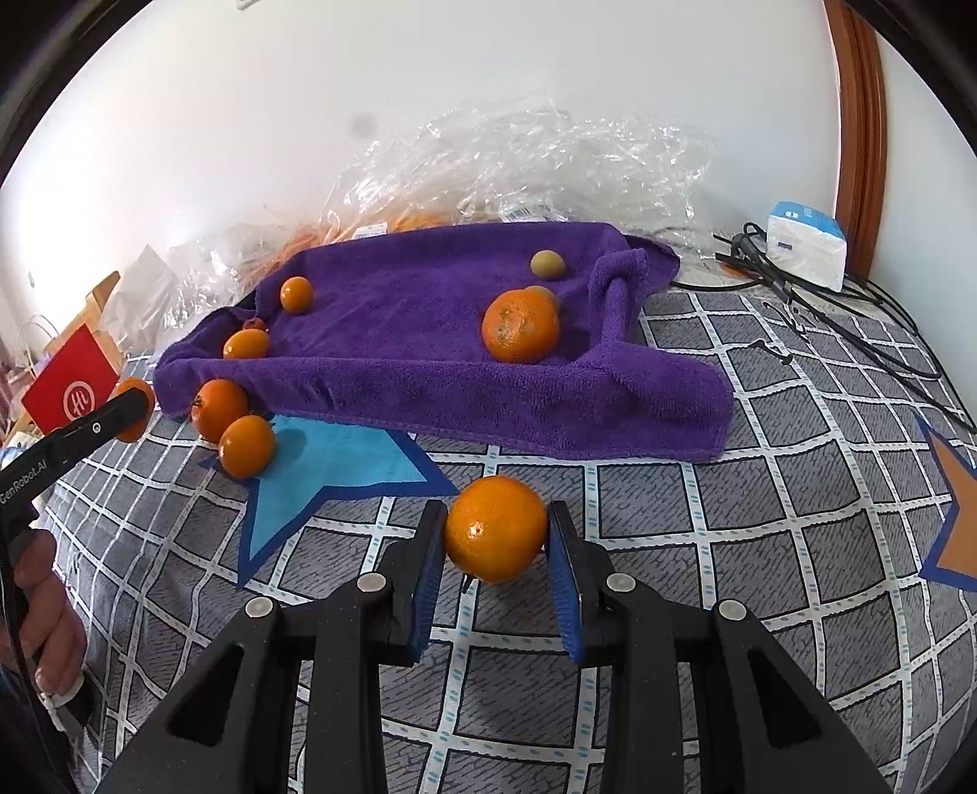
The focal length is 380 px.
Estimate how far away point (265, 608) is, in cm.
6.2
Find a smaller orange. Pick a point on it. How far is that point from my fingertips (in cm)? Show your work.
Where the fingertips would meet: at (498, 519), depth ~ 12.9 cm
Smaller orange: at (496, 538), depth ~ 10.1 cm
Ahead = object depth - fingertip depth = 10.1 - 12.9 = -2.8 cm
Right of the fingertips ~ -0.1 cm
Down from the fingertips ~ -0.2 cm
Total distance = sqrt(ahead**2 + right**2 + down**2) = sqrt((-2.8)**2 + (-0.1)**2 + (-0.2)**2) = 2.8 cm
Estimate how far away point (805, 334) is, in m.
0.199
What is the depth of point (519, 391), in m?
0.149
